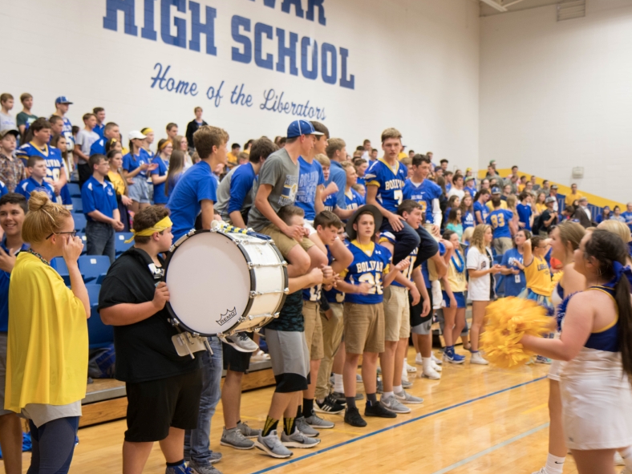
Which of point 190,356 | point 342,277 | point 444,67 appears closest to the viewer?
point 190,356

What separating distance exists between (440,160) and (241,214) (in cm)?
1600

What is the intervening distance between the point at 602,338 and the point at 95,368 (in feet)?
14.8

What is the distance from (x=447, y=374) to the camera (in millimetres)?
8072

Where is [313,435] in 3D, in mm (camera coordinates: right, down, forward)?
(-16, 1590, 5337)

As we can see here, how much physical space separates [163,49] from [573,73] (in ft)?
51.3

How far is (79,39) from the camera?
1207 centimetres

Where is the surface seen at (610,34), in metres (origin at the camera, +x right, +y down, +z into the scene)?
(9.96, -6.83, 22.58)

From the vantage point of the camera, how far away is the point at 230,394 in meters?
5.05

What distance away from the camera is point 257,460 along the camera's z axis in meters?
4.81

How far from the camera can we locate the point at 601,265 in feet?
10.3

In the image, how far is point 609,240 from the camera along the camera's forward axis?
315 cm

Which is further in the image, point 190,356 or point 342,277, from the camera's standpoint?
point 342,277

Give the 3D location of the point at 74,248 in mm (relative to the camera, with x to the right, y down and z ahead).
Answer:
(-1159, 54, 3188)

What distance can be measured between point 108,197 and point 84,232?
3.15ft

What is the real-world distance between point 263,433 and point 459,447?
60.2 inches

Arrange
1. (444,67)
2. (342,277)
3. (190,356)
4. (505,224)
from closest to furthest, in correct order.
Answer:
(190,356) → (342,277) → (505,224) → (444,67)

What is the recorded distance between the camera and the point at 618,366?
3069mm

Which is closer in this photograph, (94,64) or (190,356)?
(190,356)

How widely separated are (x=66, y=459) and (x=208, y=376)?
1.50 meters

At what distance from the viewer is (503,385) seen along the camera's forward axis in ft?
24.6

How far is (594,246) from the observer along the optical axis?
316cm

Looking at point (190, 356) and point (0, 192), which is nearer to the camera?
point (190, 356)
